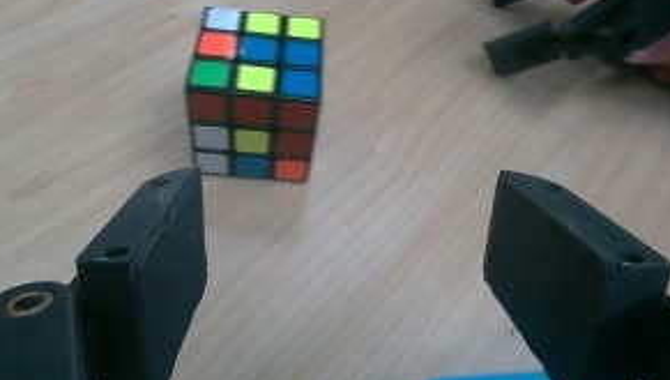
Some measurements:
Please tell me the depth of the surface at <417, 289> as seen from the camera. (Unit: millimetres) About 225 millimetres.
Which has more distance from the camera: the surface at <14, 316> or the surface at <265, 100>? The surface at <265, 100>.
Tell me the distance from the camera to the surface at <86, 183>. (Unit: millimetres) About 228 millimetres.
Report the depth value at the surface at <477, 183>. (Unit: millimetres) About 266 millimetres.
